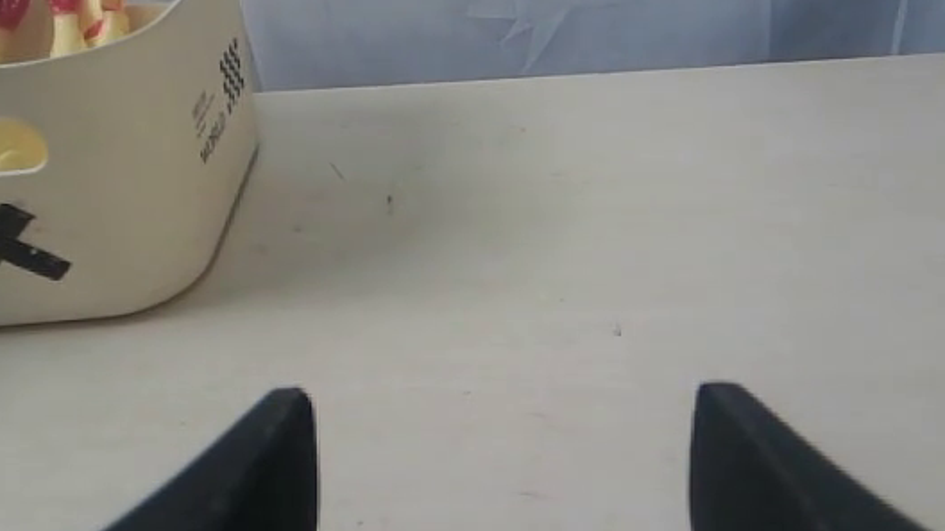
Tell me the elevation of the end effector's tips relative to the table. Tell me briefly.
The tool tip's height over the table is 17.8 centimetres.
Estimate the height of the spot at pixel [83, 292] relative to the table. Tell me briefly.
Measured up from the table, the spot at pixel [83, 292] is at 1.9 centimetres.
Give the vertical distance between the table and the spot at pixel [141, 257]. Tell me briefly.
Relative to the table, the height of the spot at pixel [141, 257] is 3.2 centimetres.
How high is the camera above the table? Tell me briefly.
The lens's height over the table is 26.9 centimetres.
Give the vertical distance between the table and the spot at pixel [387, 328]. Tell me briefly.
Measured up from the table, the spot at pixel [387, 328] is at 0.0 centimetres.
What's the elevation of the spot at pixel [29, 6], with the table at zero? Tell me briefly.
The spot at pixel [29, 6] is 9.7 centimetres above the table.
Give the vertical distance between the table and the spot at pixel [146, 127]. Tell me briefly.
Measured up from the table, the spot at pixel [146, 127] is at 9.6 centimetres.
